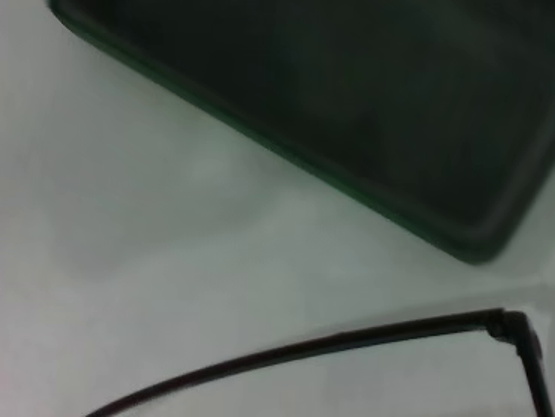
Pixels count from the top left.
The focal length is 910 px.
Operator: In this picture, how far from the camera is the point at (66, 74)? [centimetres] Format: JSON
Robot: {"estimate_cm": 30.8}
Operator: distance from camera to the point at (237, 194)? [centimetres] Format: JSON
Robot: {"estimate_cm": 28.2}
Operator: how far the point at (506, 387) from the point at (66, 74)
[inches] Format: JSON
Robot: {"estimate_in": 6.8}
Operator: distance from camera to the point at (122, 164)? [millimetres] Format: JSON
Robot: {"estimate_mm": 294}
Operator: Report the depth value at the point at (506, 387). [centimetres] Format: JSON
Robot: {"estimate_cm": 24.8}
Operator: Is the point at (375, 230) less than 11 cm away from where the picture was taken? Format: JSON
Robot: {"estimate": false}
